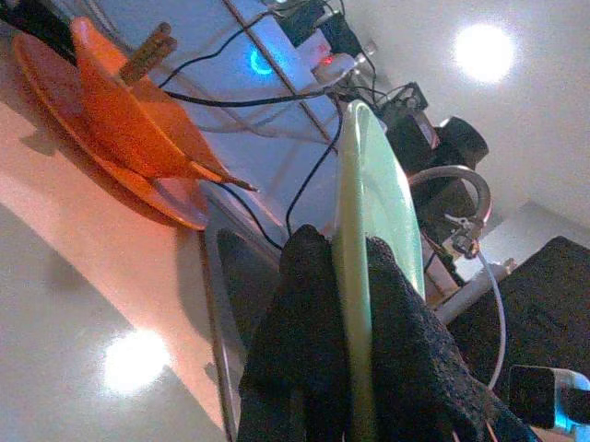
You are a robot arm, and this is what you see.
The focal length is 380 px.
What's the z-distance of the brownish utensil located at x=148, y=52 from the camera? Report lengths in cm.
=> 22.4
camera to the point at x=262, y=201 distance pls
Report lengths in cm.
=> 65.8
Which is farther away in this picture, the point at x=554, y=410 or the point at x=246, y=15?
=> point at x=246, y=15
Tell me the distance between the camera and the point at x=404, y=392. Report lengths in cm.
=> 5.5
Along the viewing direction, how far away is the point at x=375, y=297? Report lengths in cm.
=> 6.7
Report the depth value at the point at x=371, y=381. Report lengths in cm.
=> 5.9
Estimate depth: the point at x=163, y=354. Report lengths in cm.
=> 21.3
